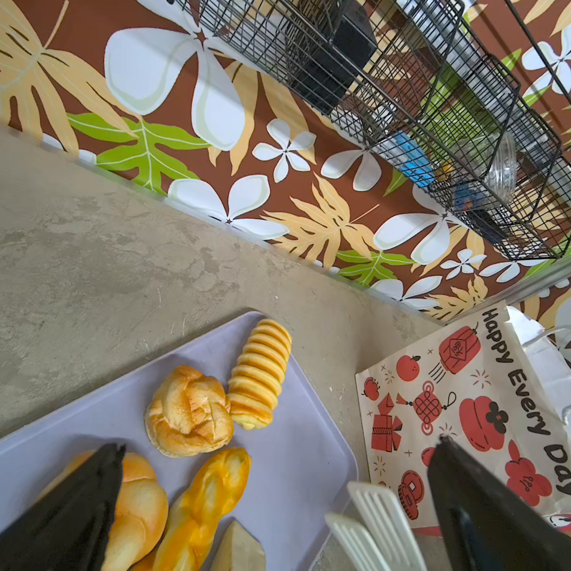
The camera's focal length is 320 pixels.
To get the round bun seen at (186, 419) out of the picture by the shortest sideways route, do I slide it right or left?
left
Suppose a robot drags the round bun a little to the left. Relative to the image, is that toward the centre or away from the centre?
away from the centre
